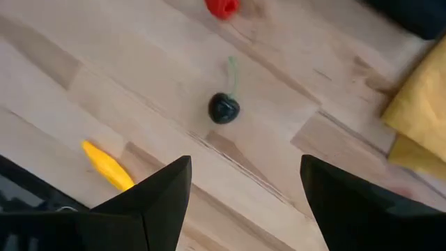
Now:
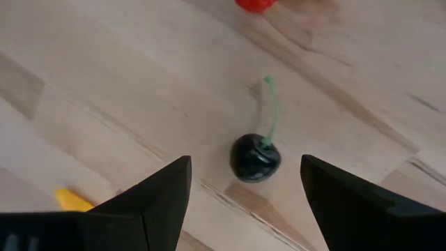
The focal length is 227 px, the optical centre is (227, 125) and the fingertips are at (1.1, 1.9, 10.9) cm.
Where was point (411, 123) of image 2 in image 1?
[315, 86]
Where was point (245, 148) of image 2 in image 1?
[217, 99]
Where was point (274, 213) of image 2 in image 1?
[238, 152]
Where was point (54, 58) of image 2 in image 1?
[90, 46]
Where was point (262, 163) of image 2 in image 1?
[228, 108]
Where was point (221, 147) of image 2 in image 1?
[202, 104]
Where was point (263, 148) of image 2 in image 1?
[228, 99]
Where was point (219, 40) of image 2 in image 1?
[201, 36]
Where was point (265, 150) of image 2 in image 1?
[229, 101]
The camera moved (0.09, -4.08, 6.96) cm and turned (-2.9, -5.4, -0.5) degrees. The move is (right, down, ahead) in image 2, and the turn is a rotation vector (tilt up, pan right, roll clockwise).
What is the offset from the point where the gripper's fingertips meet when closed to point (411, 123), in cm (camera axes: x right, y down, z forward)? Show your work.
Same point in image 1: (315, 86)
Lens distortion: small
Corrected for the turn = (315, 86) rotated by (2.9, 5.4, 0.5) degrees = (342, 73)
Parallax in x = 342 - 411 = -69 px
Pixels from centre = 342 - 227 = 115 px
Depth = (focal length · move right - pixels from centre · move ahead) / parallax = (227 · 0.09 - 115 · 6.96) / (-69) = (20.43 - 800.4) / (-69) = -779.97 / (-69) = 11.3 cm
Right of the camera = (x - centre x) · depth / focal length = (411 - 227) · 11.3 / 227 = 9.2 cm
Down from the camera = (y - centre y) · depth / focal length = (123 - 125) · 11.3 / 227 = -0.1 cm
Offset = (right, down, depth) - fingertips = (9.2, -0.1, 11.3) - (1.1, 1.9, 10.9) = (8.1, -2.0, 0.4) cm
Between the fingers? no
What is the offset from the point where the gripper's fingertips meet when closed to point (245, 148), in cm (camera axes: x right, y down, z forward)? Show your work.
Same point in image 1: (217, 99)
Lens distortion: small
Corrected for the turn = (217, 99) rotated by (2.9, 5.4, 0.5) degrees = (239, 87)
Parallax in y = 87 - 148 = -61 px
Pixels from centre = 87 - 125 = -38 px
Depth = (focal length · move down - pixels from centre · move ahead) / parallax = (227 · (-4.08) - (-38) · 6.96) / (-61) = (-926.16 - (-264.48)) / (-61) = -661.68 / (-61) = 10.8 cm
Right of the camera = (x - centre x) · depth / focal length = (245 - 227) · 10.8 / 227 = 0.9 cm
Down from the camera = (y - centre y) · depth / focal length = (148 - 125) · 10.8 / 227 = 1.1 cm
Offset = (right, down, depth) - fingertips = (0.9, 1.1, 10.8) - (1.1, 1.9, 10.9) = (-0.2, -0.8, -0.1) cm
Between the fingers? yes
